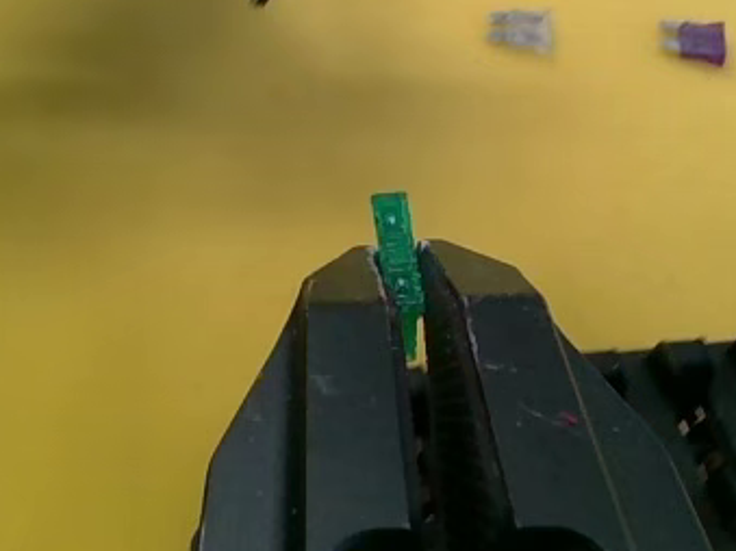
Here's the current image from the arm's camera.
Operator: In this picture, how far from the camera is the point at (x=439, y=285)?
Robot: 8.9cm
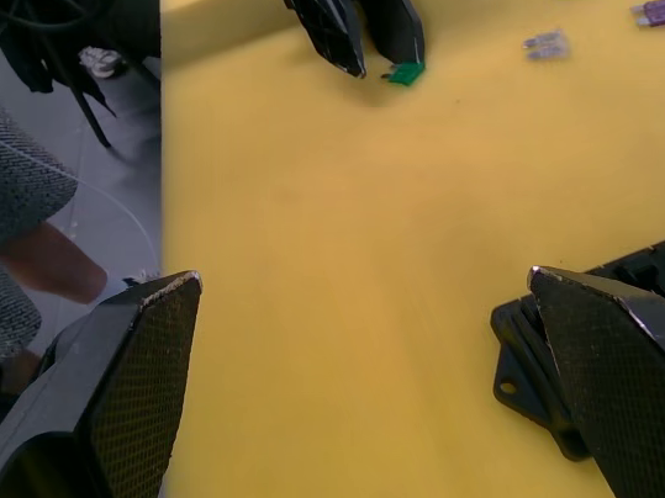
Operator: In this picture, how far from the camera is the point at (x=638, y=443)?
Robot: 7.1cm
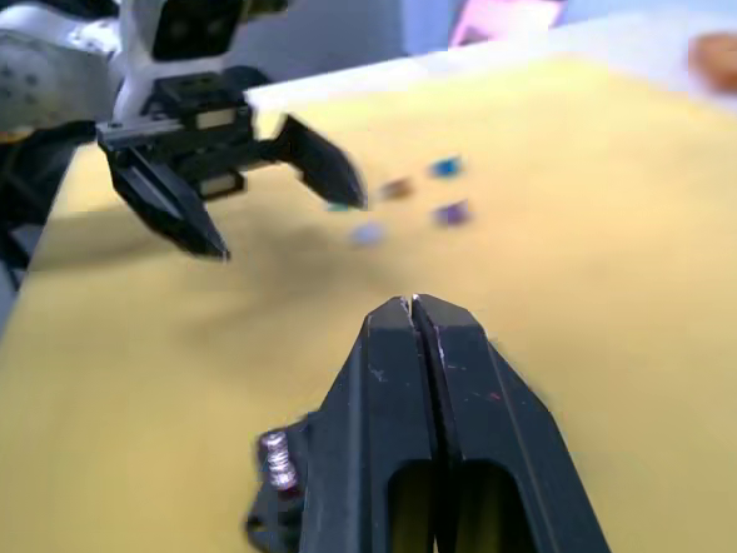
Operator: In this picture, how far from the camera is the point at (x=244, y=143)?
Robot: 26.5cm
